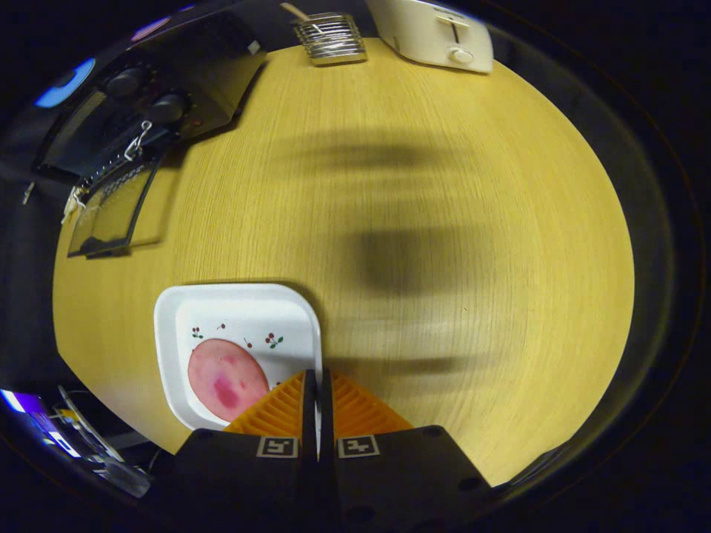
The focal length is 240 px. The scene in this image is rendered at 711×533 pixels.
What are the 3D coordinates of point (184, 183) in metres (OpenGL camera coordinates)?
(-0.178, 0.106, -0.191)

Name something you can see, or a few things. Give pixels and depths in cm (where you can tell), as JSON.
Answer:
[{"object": "shiny metal rack", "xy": [330, 38]}, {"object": "cream pop-up toaster", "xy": [437, 32]}, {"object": "light wooden tabletop", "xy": [433, 222], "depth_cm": 15.8}, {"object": "black toaster oven", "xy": [167, 97]}, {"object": "white square plate", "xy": [233, 310], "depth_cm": 15.6}]

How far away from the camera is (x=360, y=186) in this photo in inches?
6.60

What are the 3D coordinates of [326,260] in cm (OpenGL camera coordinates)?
(-1.9, 0.5, -15.8)

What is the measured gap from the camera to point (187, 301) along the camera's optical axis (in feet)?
0.528

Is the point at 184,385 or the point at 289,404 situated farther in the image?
the point at 184,385

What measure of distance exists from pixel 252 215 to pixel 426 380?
0.187 metres

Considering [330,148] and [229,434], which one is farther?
[330,148]

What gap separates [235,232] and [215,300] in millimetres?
65

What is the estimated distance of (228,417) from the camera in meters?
0.136

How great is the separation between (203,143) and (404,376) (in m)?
0.335

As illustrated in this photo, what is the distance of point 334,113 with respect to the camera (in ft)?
0.617

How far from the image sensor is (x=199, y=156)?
199mm

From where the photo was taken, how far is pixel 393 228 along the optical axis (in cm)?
15.9

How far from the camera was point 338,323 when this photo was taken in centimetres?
14.8

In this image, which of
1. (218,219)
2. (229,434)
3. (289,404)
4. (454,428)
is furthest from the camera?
(218,219)

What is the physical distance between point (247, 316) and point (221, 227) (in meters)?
0.087

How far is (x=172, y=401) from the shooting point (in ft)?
0.430
